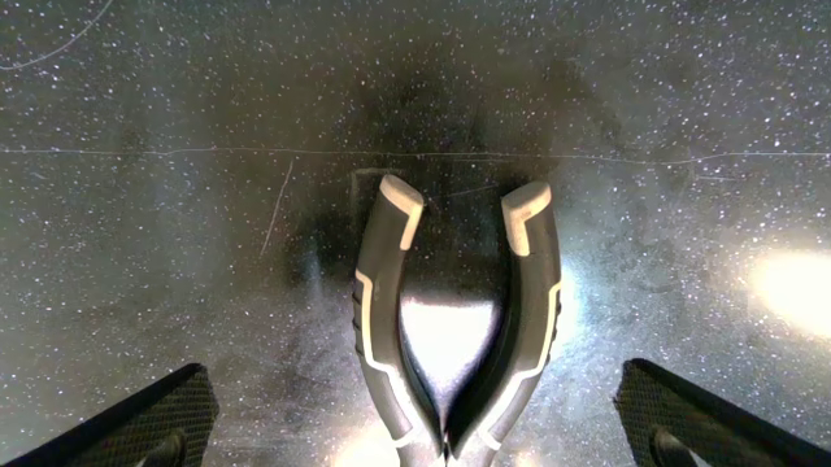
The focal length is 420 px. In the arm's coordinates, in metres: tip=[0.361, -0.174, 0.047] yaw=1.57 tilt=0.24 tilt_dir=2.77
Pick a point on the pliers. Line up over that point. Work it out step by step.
Pliers: pixel (486, 410)
Going straight down, the gripper lands at: (405, 345)
Error right in the picture ~ 0.024 m
Error up in the picture ~ -0.022 m
Picture right, in the arm's axes = (cos(yaw), sin(yaw)) = (cos(1.57), sin(1.57)) = (0.001, 1.000)
Picture up, in the arm's axes = (-sin(yaw), cos(yaw)) = (-1.000, 0.001)
Move = error right * picture right + error up * picture up = 0.024 * (0.001, 1.000) + (-0.022) * (-1.000, 0.001) = (0.022, 0.024) m
New position = tip + move = (0.361, -0.174) + (0.022, 0.024) = (0.383, -0.150) m
Length of the move = sqrt(0.022**2 + 0.024**2) = 0.033 m
Lined up to begin with (within 0.02 m)? 0.033 >= 0.02, so no
